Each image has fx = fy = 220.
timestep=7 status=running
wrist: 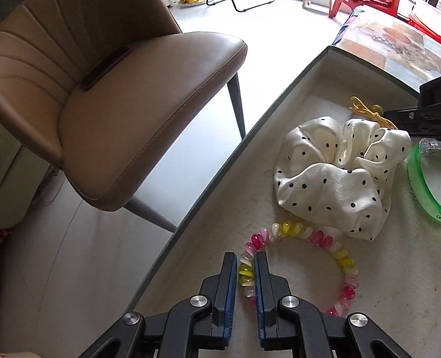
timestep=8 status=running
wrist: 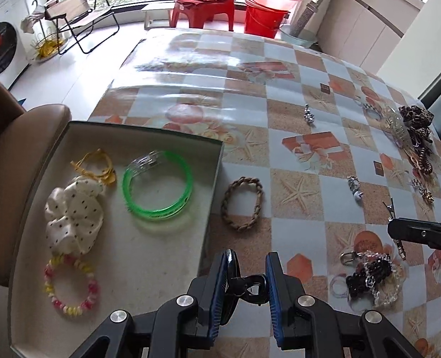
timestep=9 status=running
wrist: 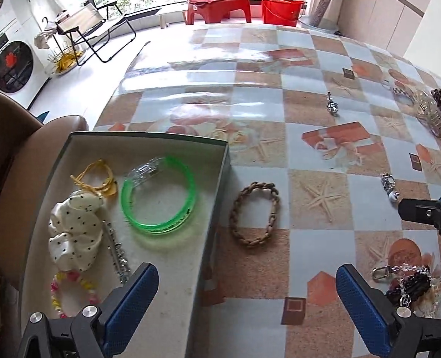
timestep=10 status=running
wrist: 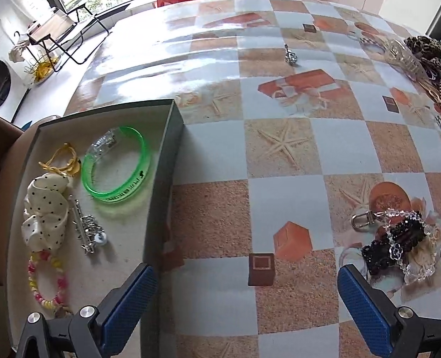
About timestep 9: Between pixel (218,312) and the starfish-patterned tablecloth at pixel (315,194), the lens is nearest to pixel (218,312).
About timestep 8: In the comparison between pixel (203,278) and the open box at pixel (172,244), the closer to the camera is pixel (203,278).
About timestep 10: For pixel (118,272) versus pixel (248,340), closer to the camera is pixel (248,340).
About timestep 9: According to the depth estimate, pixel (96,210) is 200 millimetres from the camera.
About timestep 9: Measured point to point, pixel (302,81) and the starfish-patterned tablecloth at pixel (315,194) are 179 millimetres apart.
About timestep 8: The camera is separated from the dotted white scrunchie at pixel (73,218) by 180 millimetres.
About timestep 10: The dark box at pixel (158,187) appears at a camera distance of 165 millimetres.
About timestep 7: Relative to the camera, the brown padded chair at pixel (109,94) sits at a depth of 433 millimetres.
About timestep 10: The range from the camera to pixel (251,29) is 279 millimetres.
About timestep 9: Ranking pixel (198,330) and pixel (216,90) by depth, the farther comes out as pixel (216,90).
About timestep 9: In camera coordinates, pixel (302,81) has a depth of 283 millimetres.
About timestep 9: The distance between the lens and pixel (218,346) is 148 millimetres.
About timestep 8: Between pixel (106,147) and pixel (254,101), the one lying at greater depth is pixel (254,101).
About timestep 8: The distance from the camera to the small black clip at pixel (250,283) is 114 millimetres.
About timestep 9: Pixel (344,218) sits 188 millimetres from the camera.
